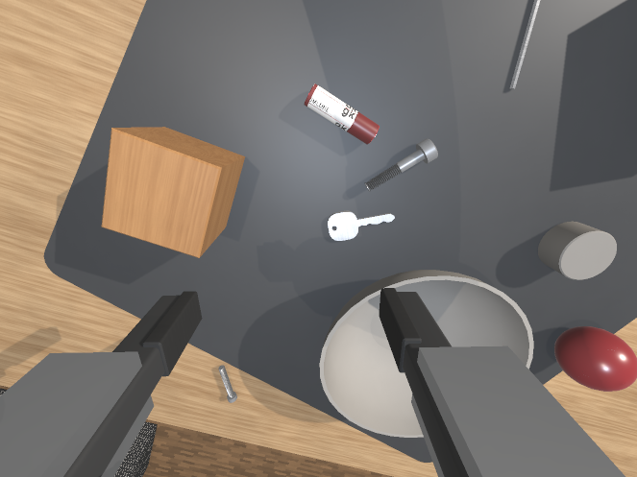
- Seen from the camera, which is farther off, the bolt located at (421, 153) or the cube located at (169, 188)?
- The bolt.
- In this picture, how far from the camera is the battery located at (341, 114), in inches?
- 7.0 inches.
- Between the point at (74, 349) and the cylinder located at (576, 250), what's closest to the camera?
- The cylinder located at (576, 250).
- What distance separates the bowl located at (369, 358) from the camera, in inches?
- 10.3 inches.
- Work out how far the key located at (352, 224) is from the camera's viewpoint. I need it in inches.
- 8.6 inches.
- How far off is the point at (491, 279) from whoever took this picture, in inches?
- 9.5 inches.
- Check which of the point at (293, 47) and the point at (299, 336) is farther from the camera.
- The point at (299, 336).
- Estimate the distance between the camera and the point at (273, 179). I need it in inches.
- 8.2 inches.
